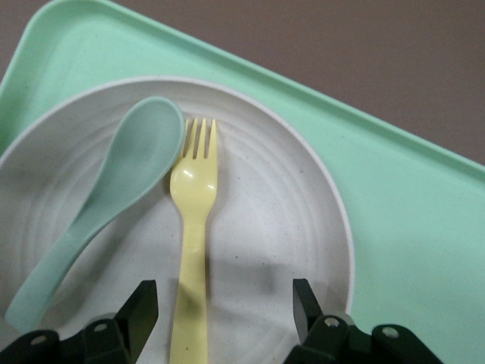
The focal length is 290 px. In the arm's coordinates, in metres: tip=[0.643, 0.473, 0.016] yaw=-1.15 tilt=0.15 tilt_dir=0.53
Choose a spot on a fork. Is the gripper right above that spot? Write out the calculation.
Fork: at (193, 251)
Where the gripper would land: (226, 285)
Offset right in the image ~ -0.018 m
Offset up in the image ~ 0.022 m
Image right, in the arm's axes = (cos(yaw), sin(yaw)) = (cos(-1.15), sin(-1.15)) = (0.408, -0.913)
Image up, in the arm's axes = (-sin(yaw), cos(yaw)) = (0.913, 0.408)
Move = offset right * image right + offset up * image up = -0.018 * (0.408, -0.913) + 0.022 * (0.913, 0.408) = (0.013, 0.025) m
New position = tip + move = (0.643, 0.473) + (0.013, 0.025) = (0.656, 0.498) m
Distance to move = sqrt(0.013**2 + 0.025**2) = 0.028 m
Lined up (within 0.02 m)? 0.028 >= 0.02, so no
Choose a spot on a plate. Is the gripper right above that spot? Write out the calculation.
Plate: at (288, 228)
Where the gripper would land: (226, 285)
Offset right in the image ~ 0.037 m
Offset up in the image ~ 0.033 m
Image right, in the arm's axes = (cos(yaw), sin(yaw)) = (cos(-1.15), sin(-1.15)) = (0.408, -0.913)
Image up, in the arm's axes = (-sin(yaw), cos(yaw)) = (0.913, 0.408)
Move = offset right * image right + offset up * image up = 0.037 * (0.408, -0.913) + 0.033 * (0.913, 0.408) = (0.045, -0.020) m
New position = tip + move = (0.643, 0.473) + (0.045, -0.020) = (0.688, 0.453) m
Distance to move = sqrt(0.045**2 + (-0.020)**2) = 0.049 m
Lined up (within 0.02 m)? 0.049 >= 0.02, so no
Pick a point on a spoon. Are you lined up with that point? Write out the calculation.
Spoon: at (107, 205)
Where the gripper would land: (226, 285)
Offset right in the image ~ -0.059 m
Offset up in the image ~ 0.048 m
Image right, in the arm's axes = (cos(yaw), sin(yaw)) = (cos(-1.15), sin(-1.15)) = (0.408, -0.913)
Image up, in the arm's axes = (-sin(yaw), cos(yaw)) = (0.913, 0.408)
Move = offset right * image right + offset up * image up = -0.059 * (0.408, -0.913) + 0.048 * (0.913, 0.408) = (0.020, 0.073) m
New position = tip + move = (0.643, 0.473) + (0.020, 0.073) = (0.663, 0.546) m
Distance to move = sqrt(0.020**2 + 0.073**2) = 0.076 m
Lined up (within 0.02 m)? 0.076 >= 0.02, so no
